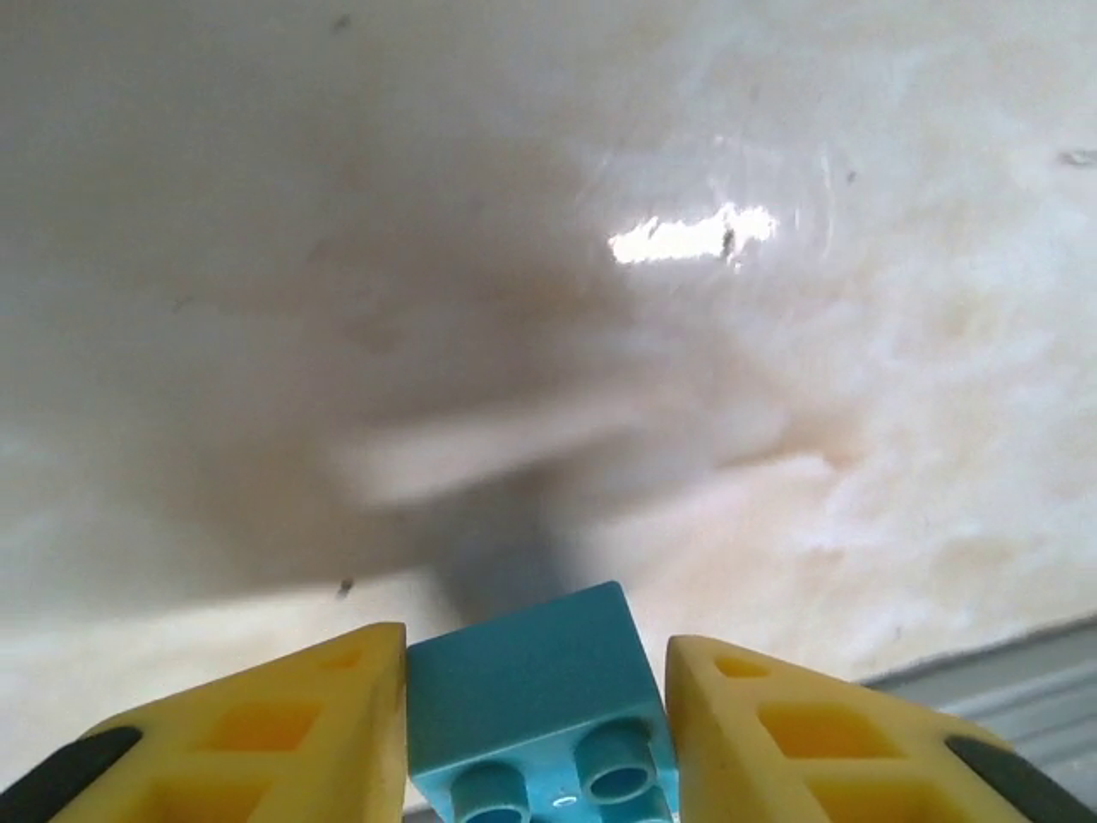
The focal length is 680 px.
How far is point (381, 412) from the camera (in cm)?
8.6
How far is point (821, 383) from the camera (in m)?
0.102
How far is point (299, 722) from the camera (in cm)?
7.1
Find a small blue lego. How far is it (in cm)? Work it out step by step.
Pixel: (535, 707)
Edge pixels: (409, 709), (660, 702)
Span in the image = √((660 - 409)² + (709 - 702)²) = 251 px
Actual span ≈ 3.1 cm
Depth = focal length × actual span / span in the image = 680 × 3.1 / 251 = 8.4 cm
